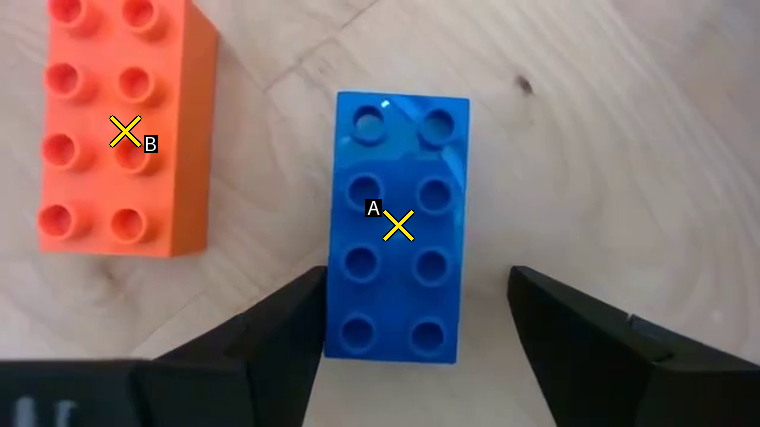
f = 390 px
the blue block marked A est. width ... 2.8cm
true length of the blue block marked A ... 5.4cm
